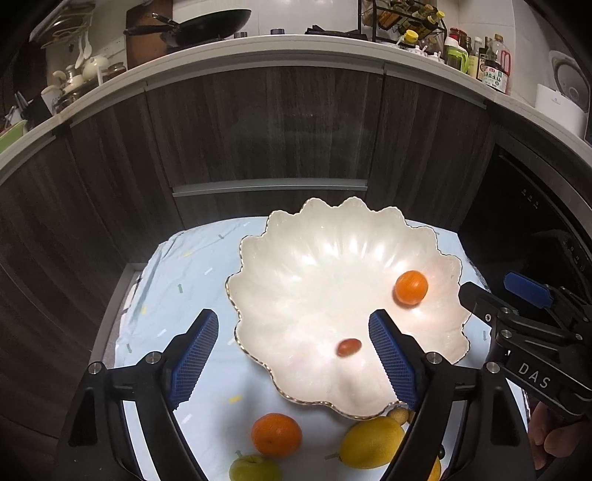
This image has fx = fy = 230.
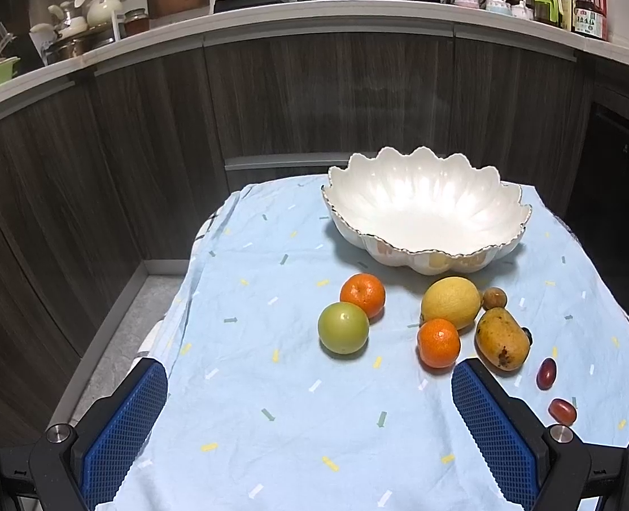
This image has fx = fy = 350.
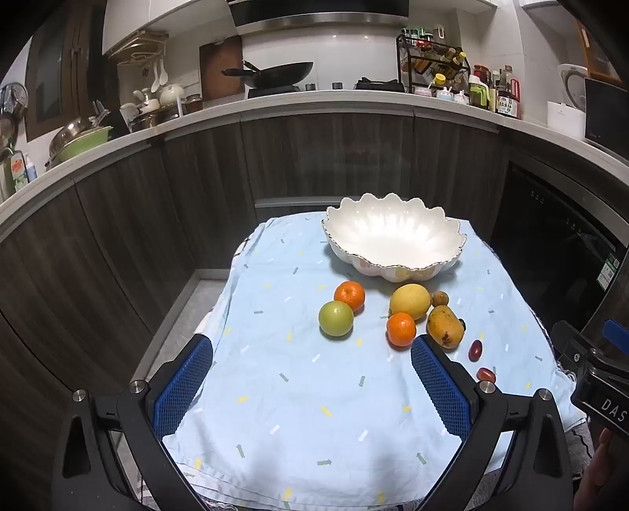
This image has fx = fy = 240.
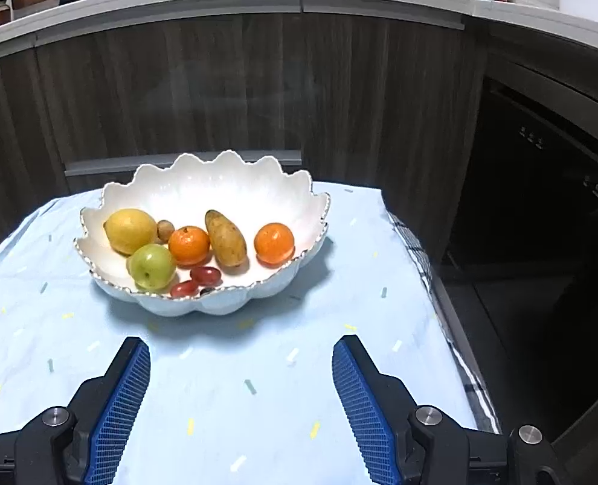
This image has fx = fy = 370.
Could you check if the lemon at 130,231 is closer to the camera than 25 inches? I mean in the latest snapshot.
Yep.

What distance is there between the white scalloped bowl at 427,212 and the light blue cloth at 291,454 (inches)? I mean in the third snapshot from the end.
About 16 inches.

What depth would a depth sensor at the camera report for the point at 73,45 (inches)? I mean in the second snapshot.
About 37 inches.

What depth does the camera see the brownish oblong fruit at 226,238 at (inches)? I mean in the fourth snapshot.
About 15 inches.

